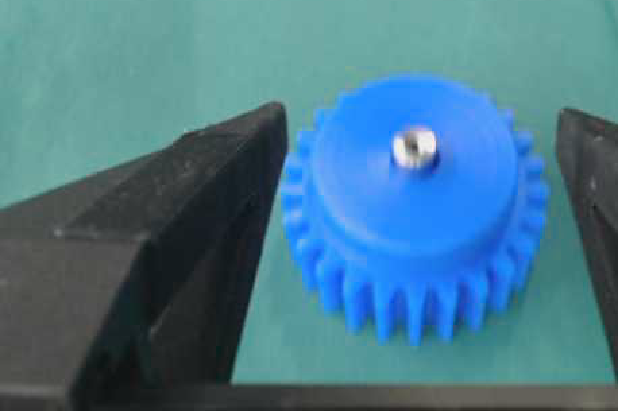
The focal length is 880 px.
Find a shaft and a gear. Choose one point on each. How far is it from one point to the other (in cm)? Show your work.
Shaft: pixel (414, 148), depth: about 24.5 cm
Gear: pixel (412, 209), depth: about 23.9 cm
Difference in the image plane: about 1.6 cm
Depth difference = 24.5 - 23.9 = 0.6 cm
Total distance = sqrt(difference in the image plane^2 + depth difference^2) = sqrt(1.6^2 + 0.6^2) = 1.7 cm
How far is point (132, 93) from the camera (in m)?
0.31
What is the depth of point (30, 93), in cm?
31.0
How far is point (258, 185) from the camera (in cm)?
14.4
